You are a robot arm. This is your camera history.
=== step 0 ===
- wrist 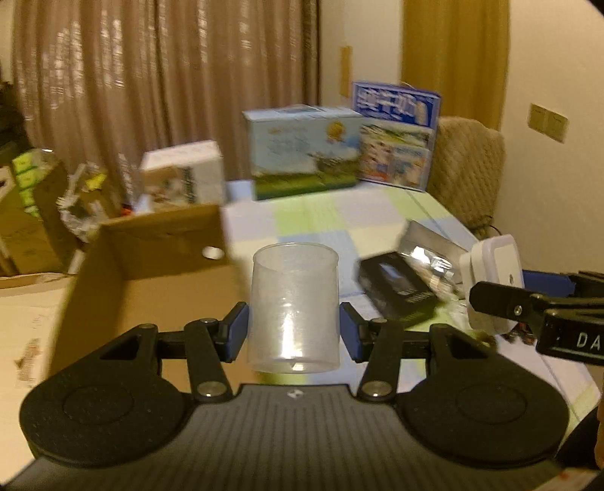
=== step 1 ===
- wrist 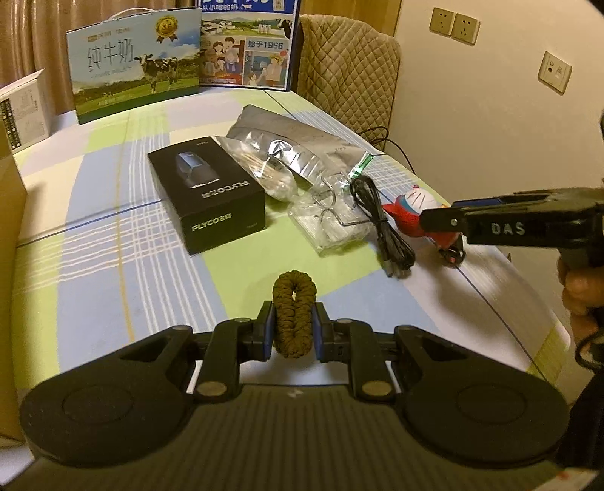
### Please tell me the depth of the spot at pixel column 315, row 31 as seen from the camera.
Somewhere near 23 inches.

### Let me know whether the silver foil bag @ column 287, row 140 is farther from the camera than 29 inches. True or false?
false

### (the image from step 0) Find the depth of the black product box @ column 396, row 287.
15 inches or so.

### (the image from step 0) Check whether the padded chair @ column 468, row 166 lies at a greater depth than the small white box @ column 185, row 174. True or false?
true

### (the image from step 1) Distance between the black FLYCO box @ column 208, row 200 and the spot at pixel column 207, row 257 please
Just about 2 inches.

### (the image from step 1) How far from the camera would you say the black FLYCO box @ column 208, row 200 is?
Roughly 9 inches.

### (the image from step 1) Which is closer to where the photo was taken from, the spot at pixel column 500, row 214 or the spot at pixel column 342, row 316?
I'd say the spot at pixel column 500, row 214.

